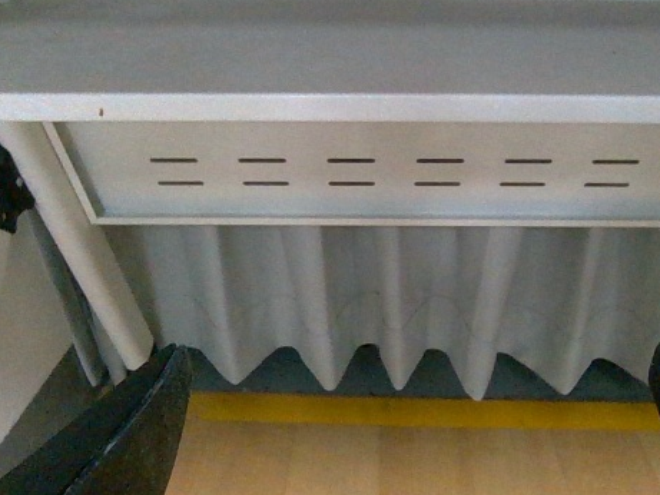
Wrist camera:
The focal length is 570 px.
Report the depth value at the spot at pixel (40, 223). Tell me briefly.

It's roughly 67.0 cm from the lens.

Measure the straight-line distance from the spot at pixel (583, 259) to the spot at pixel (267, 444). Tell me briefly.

The distance is about 49.4 cm.

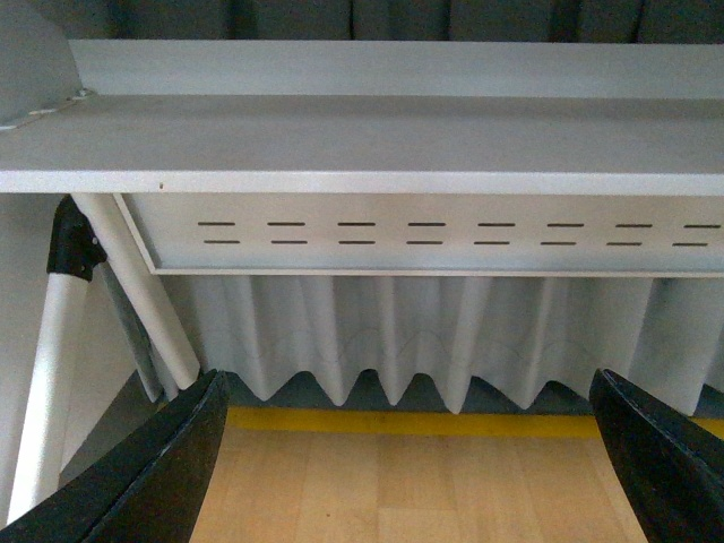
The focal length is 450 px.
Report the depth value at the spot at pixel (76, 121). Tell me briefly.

It's roughly 46.1 cm from the lens.

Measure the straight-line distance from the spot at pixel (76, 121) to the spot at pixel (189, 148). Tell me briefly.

The distance is about 15.4 cm.

